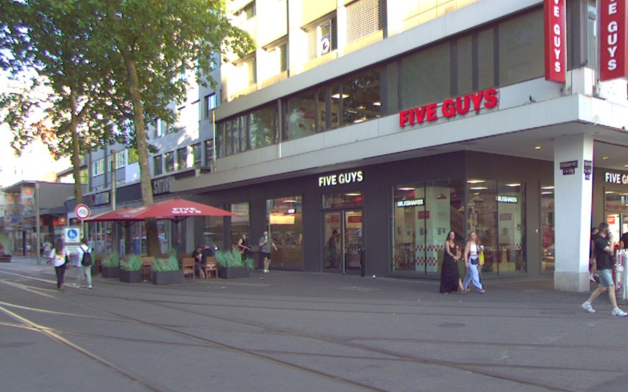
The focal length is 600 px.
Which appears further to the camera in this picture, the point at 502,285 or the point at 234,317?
the point at 502,285

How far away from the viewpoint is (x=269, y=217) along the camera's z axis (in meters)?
34.1

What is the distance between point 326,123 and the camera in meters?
23.3

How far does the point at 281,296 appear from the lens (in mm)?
15433

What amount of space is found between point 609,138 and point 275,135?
44.7 feet

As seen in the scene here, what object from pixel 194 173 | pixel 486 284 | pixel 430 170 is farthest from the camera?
pixel 194 173

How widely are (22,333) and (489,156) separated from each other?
546 inches

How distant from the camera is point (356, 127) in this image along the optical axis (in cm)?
2157

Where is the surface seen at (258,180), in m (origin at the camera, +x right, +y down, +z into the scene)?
(-2.55, -0.67, 28.41)

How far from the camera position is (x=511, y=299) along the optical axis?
1361cm

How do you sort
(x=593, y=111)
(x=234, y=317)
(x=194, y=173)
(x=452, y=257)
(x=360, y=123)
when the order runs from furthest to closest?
(x=194, y=173)
(x=360, y=123)
(x=452, y=257)
(x=593, y=111)
(x=234, y=317)

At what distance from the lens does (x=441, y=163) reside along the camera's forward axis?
18977 mm

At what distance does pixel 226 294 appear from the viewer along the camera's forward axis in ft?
54.4

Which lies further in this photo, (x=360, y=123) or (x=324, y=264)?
(x=324, y=264)

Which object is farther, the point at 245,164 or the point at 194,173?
the point at 194,173

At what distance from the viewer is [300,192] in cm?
2558

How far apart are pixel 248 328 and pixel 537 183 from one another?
13498 mm

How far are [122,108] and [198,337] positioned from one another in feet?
66.8

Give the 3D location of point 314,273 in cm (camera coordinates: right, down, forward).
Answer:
(2, 280, 2218)

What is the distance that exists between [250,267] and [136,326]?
1686cm

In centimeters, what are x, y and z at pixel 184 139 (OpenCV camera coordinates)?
(-1060, -447, 5077)

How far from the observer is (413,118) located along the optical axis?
19040mm

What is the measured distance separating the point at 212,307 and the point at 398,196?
14.1 m
